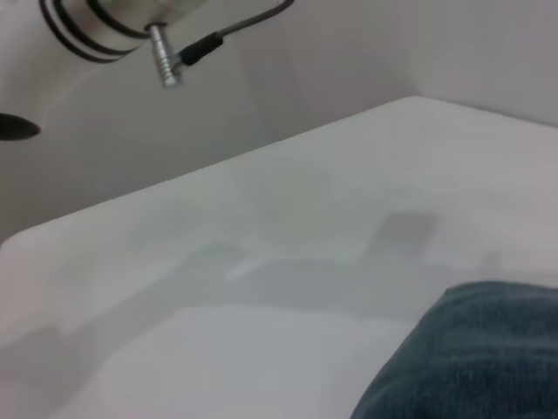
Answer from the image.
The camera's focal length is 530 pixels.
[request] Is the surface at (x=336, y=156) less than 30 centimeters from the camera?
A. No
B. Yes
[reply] A.
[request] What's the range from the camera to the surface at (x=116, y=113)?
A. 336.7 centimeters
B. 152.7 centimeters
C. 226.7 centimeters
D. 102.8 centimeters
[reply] D.
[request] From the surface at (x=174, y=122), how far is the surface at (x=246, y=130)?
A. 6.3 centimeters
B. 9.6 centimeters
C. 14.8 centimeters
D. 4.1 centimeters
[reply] C.
